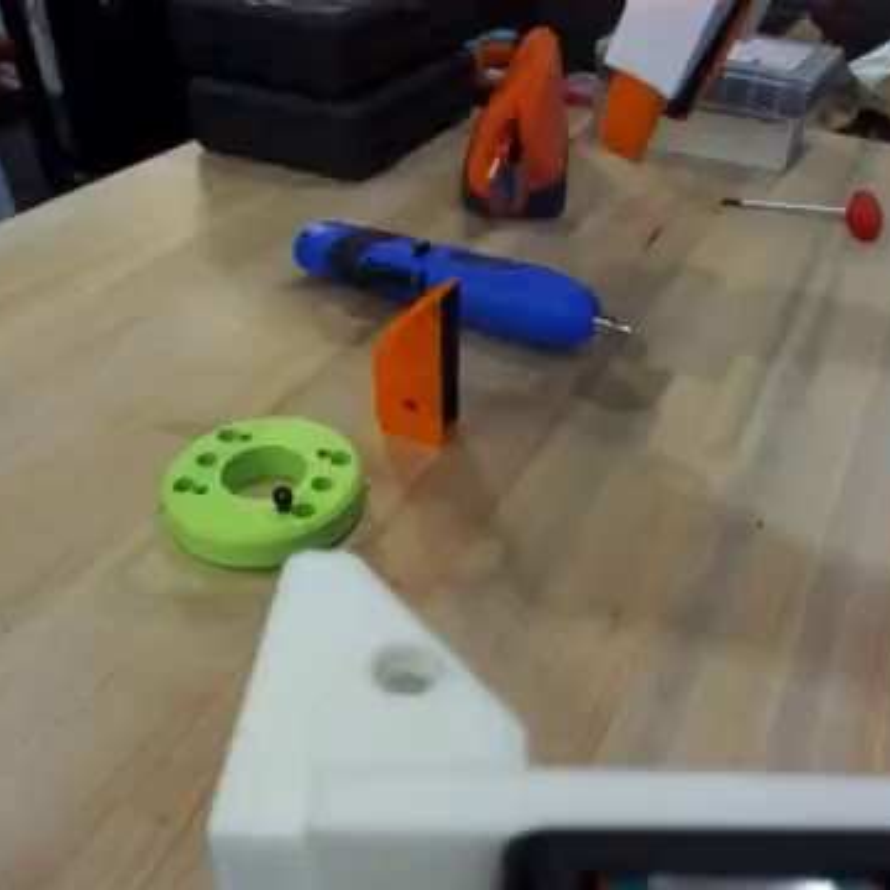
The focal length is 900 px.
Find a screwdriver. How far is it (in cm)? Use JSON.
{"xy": [525, 305], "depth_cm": 52.0}
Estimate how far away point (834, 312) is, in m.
0.603
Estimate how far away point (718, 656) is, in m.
0.364
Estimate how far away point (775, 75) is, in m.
0.750
